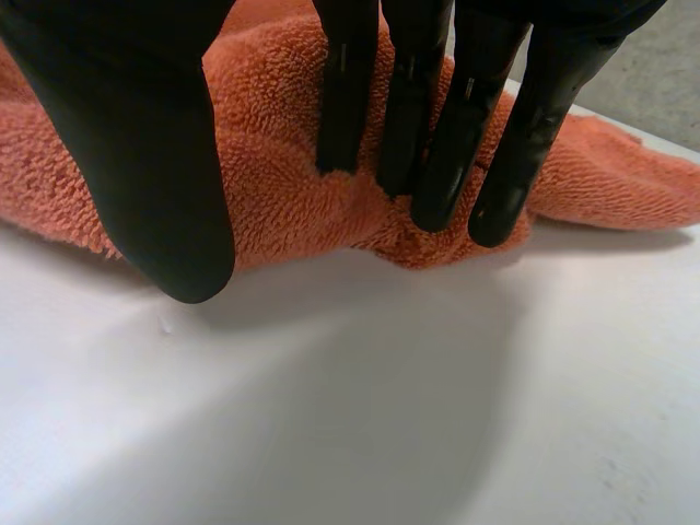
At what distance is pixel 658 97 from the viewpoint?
1.699 feet

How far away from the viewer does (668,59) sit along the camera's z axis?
50.1 cm

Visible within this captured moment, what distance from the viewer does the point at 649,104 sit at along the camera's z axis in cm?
52.5

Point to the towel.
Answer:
(275, 186)

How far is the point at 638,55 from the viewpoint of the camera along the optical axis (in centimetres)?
51.8

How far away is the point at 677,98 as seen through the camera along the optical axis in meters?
0.51

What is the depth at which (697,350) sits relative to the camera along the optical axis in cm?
16.2

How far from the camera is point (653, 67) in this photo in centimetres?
51.2

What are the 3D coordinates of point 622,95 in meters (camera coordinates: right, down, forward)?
(0.350, -0.207, 0.540)

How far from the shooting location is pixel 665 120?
51.9 centimetres
